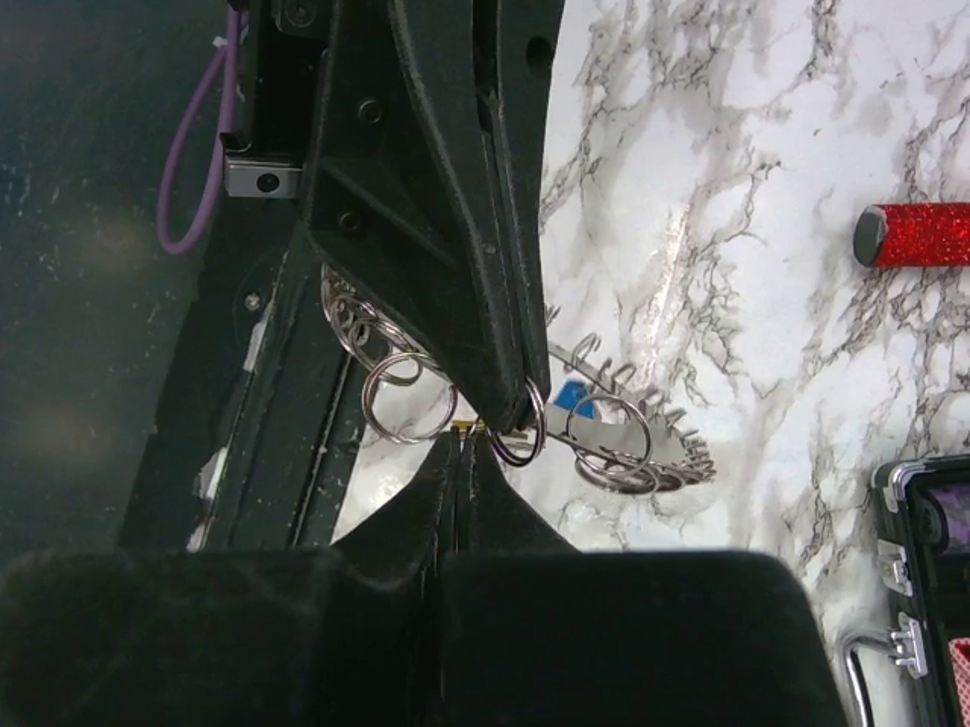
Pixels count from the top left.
The approach depth from the fingertips to the red glitter tube is about 20.4 centimeters.
To bring the tool in line with the red glitter tube, nudge it right.
